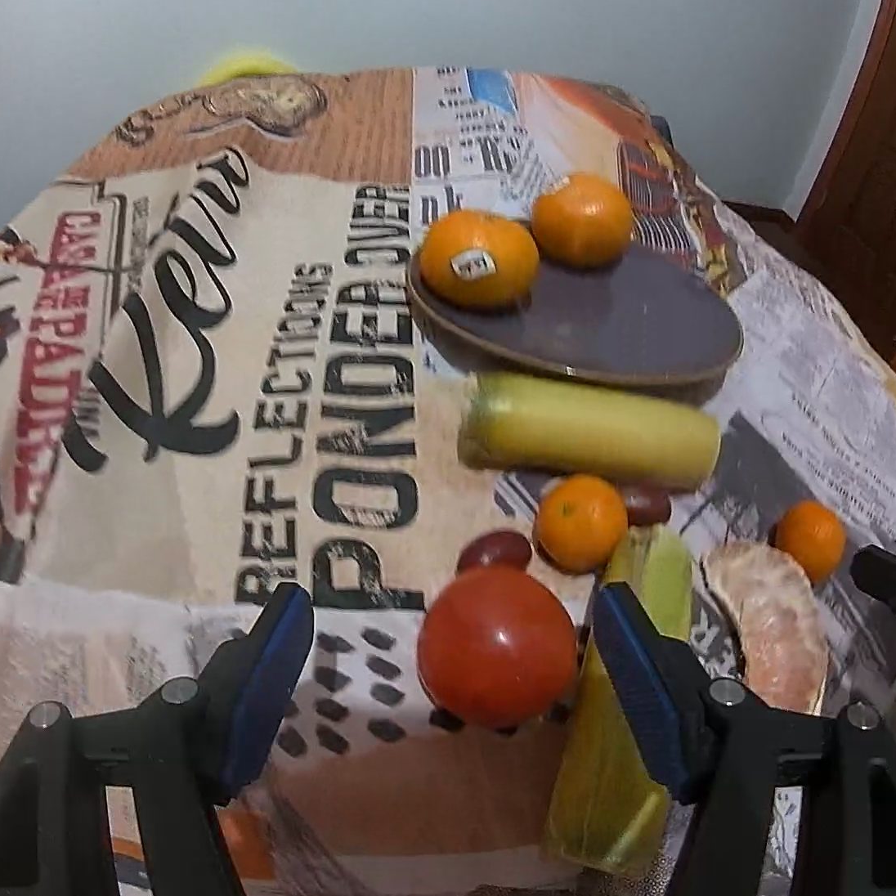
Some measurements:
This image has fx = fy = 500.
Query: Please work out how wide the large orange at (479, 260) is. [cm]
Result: Roughly 6.0cm
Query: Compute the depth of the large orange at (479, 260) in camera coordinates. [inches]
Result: Roughly 9.0in
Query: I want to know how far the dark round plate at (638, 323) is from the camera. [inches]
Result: Roughly 10.9in
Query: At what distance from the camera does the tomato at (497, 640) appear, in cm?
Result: Roughly 12.9cm
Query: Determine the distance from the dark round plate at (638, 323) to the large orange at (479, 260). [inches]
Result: Roughly 4.3in
